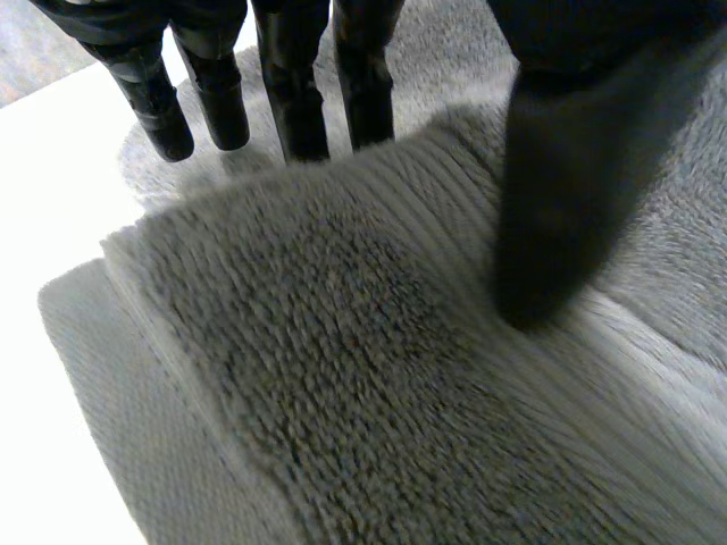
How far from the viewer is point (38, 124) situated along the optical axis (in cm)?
48.2

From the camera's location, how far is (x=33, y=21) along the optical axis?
1.918 feet

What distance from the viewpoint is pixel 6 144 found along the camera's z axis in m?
0.464

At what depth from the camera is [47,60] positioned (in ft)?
2.014

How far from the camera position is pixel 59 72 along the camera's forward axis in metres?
0.626

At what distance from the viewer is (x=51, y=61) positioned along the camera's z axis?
0.616 metres
